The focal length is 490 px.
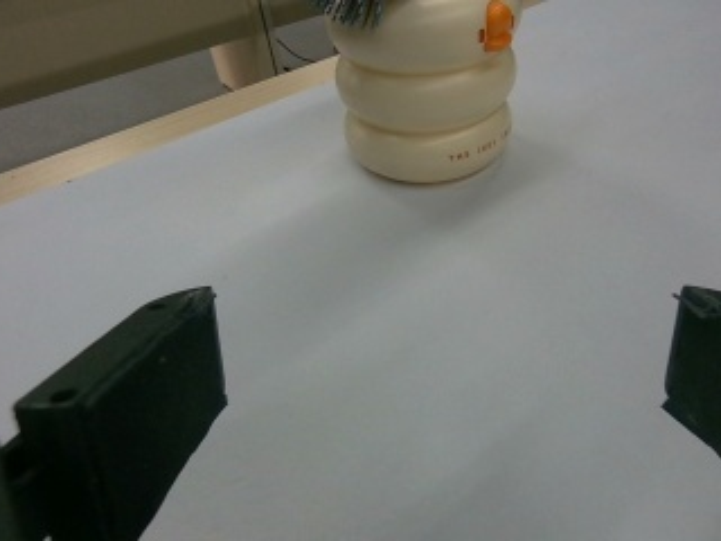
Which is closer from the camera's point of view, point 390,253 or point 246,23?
point 390,253

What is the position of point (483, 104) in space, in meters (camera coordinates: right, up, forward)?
(0.064, 0.086, 0.249)

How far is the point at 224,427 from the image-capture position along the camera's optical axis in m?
0.18

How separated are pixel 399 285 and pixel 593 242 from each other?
0.10 metres

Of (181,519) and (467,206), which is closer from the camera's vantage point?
(181,519)

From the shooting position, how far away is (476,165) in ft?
0.89

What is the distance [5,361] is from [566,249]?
0.26 m

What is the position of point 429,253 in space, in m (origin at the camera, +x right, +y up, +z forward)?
(0.035, 0.008, 0.241)

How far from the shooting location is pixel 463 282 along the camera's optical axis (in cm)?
22.4

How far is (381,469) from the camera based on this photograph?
0.17 metres

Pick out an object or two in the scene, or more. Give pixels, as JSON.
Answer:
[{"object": "hairbrush", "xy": [352, 10]}]

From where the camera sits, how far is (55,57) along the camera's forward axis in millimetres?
1351

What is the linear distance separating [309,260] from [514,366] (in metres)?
0.11

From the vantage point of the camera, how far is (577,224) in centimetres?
24.3

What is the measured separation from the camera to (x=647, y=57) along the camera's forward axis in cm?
38.3

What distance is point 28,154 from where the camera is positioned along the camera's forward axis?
1873 mm
